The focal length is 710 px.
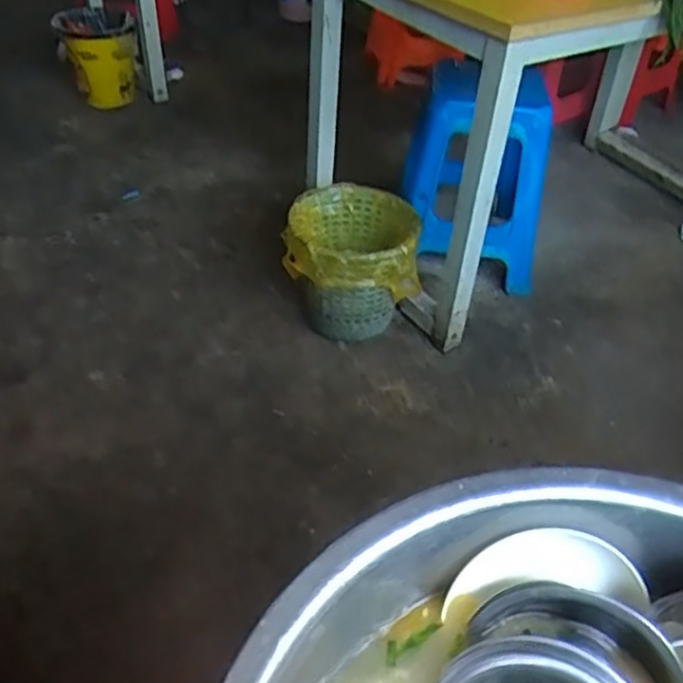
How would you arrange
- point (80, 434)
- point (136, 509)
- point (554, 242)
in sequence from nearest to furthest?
point (136, 509) → point (80, 434) → point (554, 242)

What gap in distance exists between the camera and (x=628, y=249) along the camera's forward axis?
2.106 meters

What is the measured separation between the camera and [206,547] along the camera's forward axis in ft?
3.977

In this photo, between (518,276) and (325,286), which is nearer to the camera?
(325,286)

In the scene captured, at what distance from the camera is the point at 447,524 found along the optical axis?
556mm

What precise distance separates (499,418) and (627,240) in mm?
912

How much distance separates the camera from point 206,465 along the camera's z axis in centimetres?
134.2

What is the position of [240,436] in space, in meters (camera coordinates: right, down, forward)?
(-0.219, 0.207, 1.534)

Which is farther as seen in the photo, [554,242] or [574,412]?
[554,242]

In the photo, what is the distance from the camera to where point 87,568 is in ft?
3.929

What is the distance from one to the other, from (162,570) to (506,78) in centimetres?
103.2

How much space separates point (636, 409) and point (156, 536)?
1.021m

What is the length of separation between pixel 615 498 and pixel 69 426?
119.5 centimetres

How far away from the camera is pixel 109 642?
3.645 ft

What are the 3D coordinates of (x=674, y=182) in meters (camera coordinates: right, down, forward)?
(1.081, -0.515, 2.292)

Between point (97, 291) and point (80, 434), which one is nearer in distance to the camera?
point (80, 434)

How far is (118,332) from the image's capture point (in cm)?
170.4

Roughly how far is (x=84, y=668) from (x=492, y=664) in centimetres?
79.0

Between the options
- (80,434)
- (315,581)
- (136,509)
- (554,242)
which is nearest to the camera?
(315,581)

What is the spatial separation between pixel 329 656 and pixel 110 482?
910 mm

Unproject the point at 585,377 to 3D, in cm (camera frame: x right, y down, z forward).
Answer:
(56.3, 8.2, 163.0)

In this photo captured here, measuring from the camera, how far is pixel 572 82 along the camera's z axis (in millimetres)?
2508

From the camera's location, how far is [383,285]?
153.1 cm
